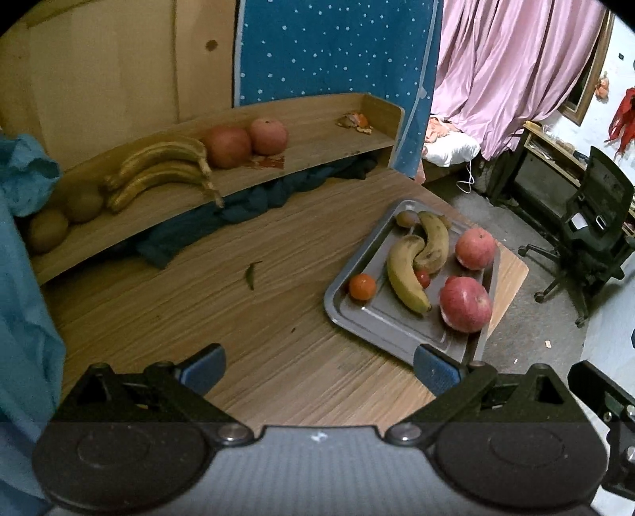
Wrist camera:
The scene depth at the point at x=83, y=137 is twenty-seven centimetres.
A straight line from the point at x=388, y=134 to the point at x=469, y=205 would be one hundred sixty-six centimetres long.
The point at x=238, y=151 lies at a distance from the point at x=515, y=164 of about two hundred seventeen centimetres.
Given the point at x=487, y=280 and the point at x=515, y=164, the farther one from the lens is the point at x=515, y=164.
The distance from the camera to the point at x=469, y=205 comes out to one hundred eighty-eight centimetres.
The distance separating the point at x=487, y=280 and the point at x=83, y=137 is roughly sixty-two centimetres.
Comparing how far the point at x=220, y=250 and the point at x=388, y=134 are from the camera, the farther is the point at x=388, y=134.
